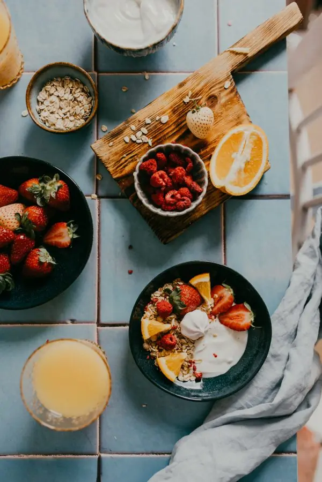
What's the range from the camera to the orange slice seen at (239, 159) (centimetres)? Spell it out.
Seventy-seven centimetres
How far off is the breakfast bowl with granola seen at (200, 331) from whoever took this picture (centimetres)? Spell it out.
Seventy-six centimetres
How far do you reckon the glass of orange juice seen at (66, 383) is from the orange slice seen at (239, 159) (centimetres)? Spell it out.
Twenty-nine centimetres
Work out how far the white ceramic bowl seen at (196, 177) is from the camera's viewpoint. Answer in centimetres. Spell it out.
Seventy-seven centimetres
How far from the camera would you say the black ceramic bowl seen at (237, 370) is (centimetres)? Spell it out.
Seventy-seven centimetres
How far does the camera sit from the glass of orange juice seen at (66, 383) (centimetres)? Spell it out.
Seventy-three centimetres
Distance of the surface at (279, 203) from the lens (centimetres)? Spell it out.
Eighty-one centimetres
